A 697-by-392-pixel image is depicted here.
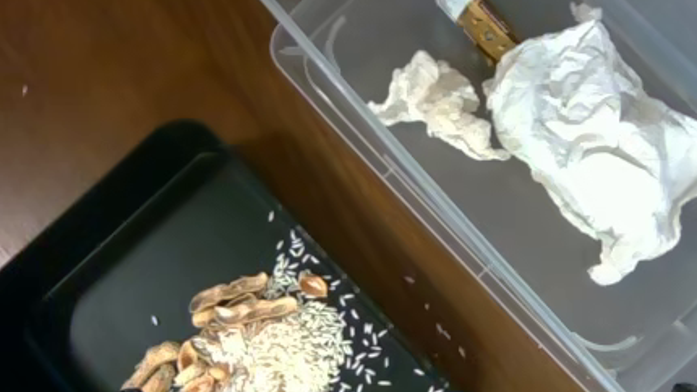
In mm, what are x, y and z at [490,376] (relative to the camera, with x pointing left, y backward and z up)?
(-86, -306, -110)

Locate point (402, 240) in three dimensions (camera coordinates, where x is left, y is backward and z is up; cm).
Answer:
(-3.5, -32.8, -2.8)

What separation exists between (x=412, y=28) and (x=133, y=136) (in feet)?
0.641

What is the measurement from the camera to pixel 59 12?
0.389 m

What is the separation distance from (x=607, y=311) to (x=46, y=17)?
16.38 inches

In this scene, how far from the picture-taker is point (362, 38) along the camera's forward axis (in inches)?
13.95

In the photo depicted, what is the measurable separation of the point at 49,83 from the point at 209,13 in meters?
0.116

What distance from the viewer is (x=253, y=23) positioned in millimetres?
368

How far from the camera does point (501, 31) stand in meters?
0.299

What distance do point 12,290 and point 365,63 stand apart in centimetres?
25.4

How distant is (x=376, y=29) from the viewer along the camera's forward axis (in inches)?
13.94

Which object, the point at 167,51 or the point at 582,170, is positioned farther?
the point at 167,51

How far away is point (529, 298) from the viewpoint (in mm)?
215

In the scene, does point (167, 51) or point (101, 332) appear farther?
point (167, 51)

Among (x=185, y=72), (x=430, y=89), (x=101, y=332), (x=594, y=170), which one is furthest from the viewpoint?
(x=185, y=72)

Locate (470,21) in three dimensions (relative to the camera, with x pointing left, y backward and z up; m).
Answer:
(-0.072, -0.306, 0.101)

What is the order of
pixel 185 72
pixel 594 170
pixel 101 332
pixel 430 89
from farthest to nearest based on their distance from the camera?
1. pixel 185 72
2. pixel 101 332
3. pixel 430 89
4. pixel 594 170

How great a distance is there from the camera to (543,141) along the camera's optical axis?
0.939ft

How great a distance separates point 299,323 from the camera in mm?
323

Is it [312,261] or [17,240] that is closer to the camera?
[312,261]

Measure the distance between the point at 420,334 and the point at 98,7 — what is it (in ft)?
1.008

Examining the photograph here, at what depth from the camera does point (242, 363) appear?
12.61 inches

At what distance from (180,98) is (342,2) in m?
0.124
